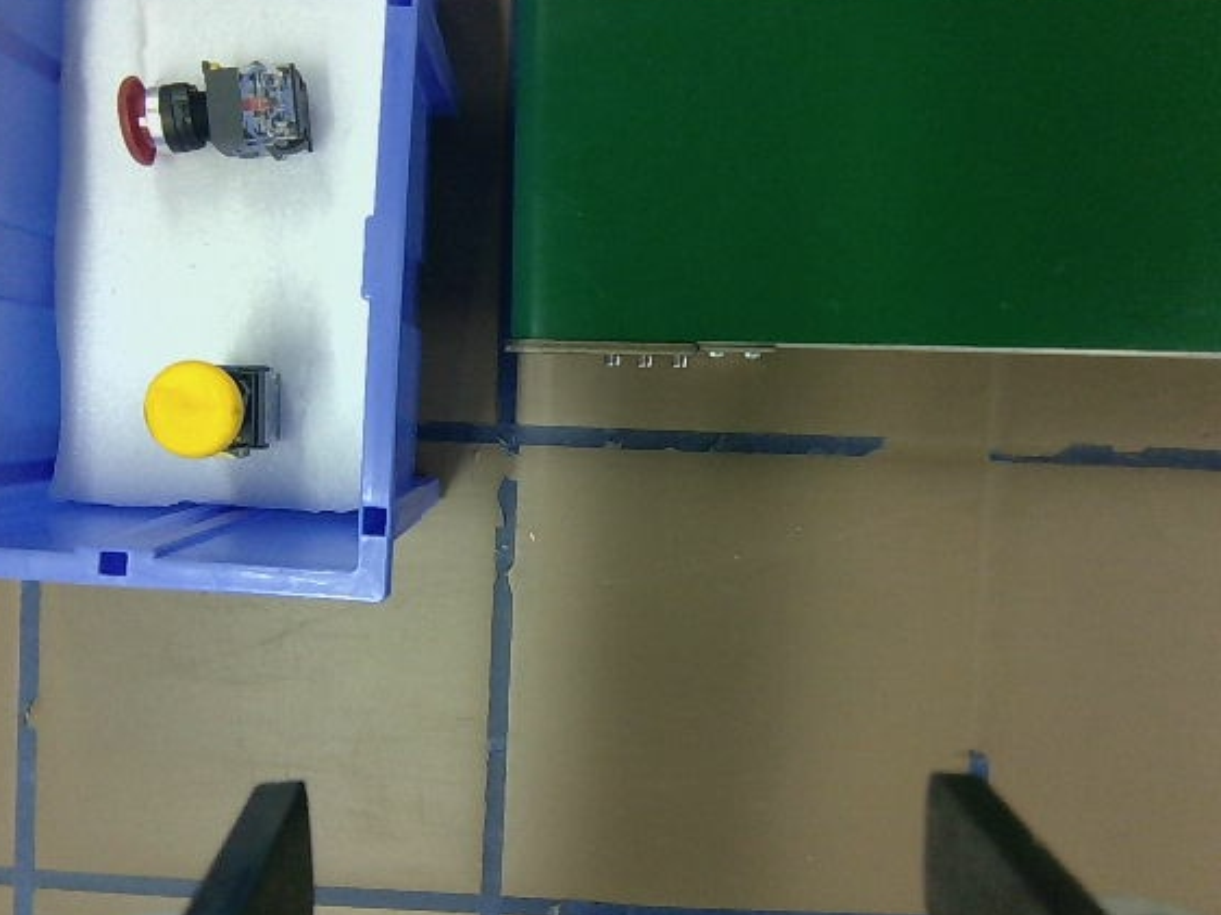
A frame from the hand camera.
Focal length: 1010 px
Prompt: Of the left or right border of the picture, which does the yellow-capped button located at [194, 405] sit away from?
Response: Right

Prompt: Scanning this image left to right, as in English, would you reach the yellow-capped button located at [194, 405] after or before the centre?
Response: Before

